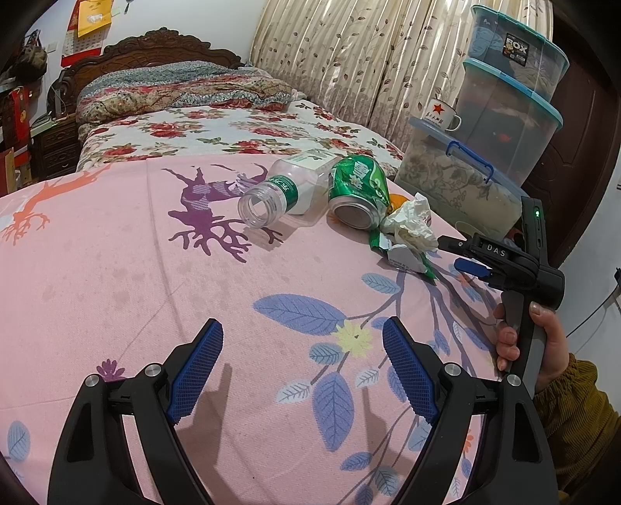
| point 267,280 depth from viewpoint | 7.8 in |
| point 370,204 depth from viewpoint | 10.3 in |
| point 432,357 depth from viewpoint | 3.2 in |
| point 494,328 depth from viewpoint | 9.5 in |
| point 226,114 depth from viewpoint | 38.8 in |
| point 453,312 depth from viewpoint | 9.4 in |
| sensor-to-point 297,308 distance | 7.3 in |
